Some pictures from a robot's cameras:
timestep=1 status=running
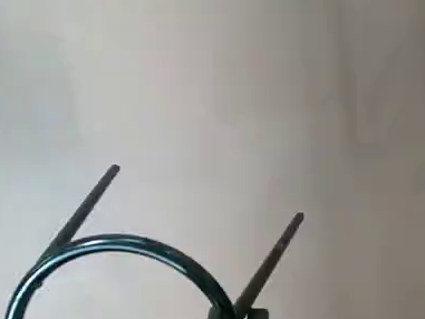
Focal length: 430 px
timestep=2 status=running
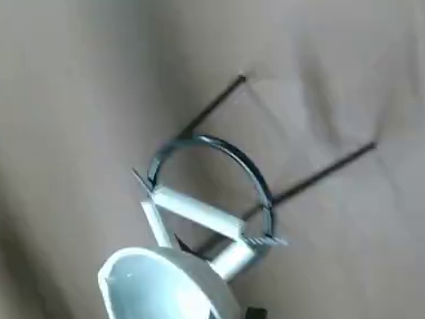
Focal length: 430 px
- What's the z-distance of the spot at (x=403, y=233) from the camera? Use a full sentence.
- Judging by eye, the spot at (x=403, y=233) is 311 mm from the camera.
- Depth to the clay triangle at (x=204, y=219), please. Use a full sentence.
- The depth at the clay triangle at (x=204, y=219) is 247 mm.
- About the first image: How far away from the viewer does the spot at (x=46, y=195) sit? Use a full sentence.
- From where the picture was taken, the spot at (x=46, y=195) is about 365 mm away.
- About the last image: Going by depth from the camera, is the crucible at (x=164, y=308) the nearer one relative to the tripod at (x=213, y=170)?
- yep
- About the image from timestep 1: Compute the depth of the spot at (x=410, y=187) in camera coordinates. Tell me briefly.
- The spot at (x=410, y=187) sits 319 mm from the camera.
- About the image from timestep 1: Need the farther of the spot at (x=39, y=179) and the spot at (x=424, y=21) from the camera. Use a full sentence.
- Measured from the camera, the farther of the spot at (x=39, y=179) and the spot at (x=424, y=21) is the spot at (x=39, y=179).
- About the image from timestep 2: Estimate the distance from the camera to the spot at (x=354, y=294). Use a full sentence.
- The distance from the camera to the spot at (x=354, y=294) is 351 mm.
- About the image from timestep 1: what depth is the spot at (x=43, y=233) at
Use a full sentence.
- The distance between the lens and the spot at (x=43, y=233) is 371 mm.
